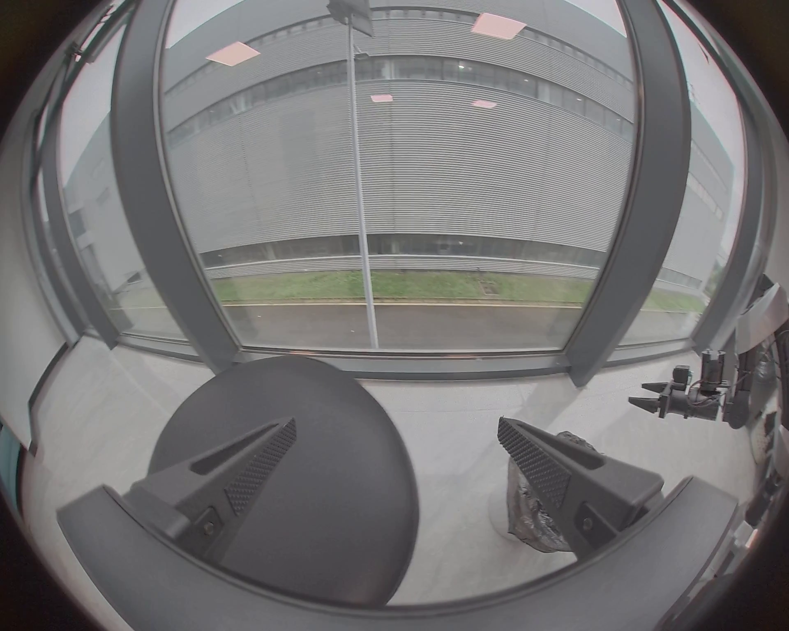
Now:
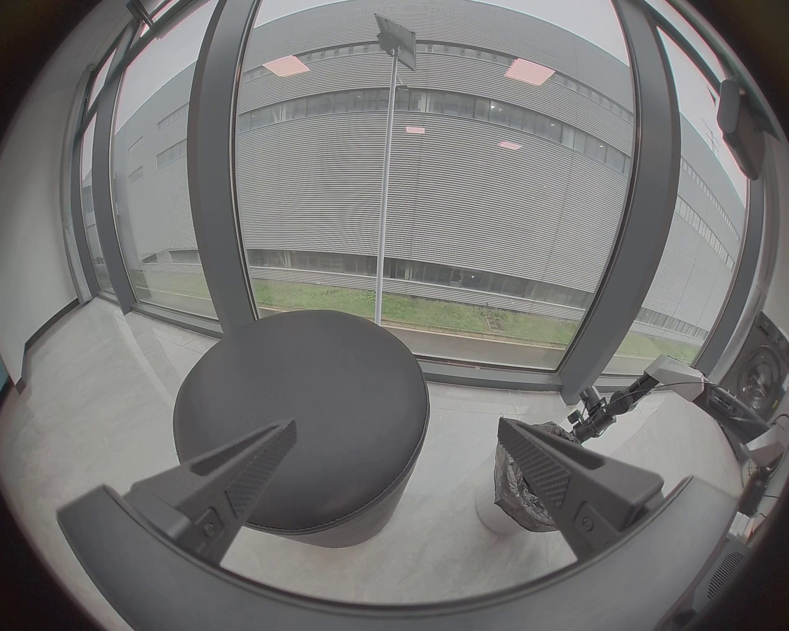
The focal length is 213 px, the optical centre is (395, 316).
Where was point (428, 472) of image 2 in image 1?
[436, 484]
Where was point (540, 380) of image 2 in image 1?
[546, 363]
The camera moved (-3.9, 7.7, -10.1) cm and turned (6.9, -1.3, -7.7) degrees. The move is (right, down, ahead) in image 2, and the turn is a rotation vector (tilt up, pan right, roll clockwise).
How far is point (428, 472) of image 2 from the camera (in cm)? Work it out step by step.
Same point in image 1: (436, 484)
Lens distortion: too large to triangulate
Estimated depth ≈ 51.1 cm
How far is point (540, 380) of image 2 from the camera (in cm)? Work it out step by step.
Same point in image 1: (546, 363)
Lens distortion: too large to triangulate
Estimated depth ≈ 76.5 cm
